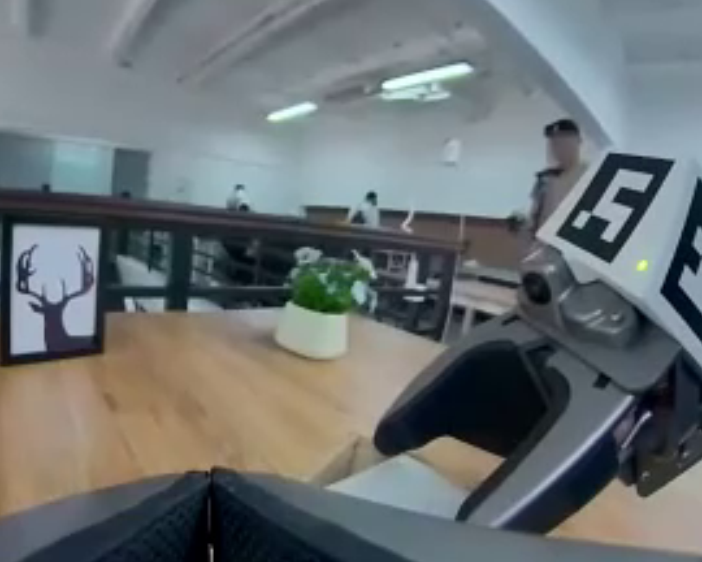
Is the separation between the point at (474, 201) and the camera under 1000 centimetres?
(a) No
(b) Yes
b
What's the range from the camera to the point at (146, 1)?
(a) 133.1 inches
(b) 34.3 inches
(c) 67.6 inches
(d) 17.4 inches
a
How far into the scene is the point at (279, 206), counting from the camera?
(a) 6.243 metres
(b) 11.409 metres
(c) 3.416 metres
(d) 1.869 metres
a
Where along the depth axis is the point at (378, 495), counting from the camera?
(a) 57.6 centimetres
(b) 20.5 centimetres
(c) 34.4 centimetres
b
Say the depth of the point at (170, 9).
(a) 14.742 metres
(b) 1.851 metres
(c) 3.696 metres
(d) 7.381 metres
c
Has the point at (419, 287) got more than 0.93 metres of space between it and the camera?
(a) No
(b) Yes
b
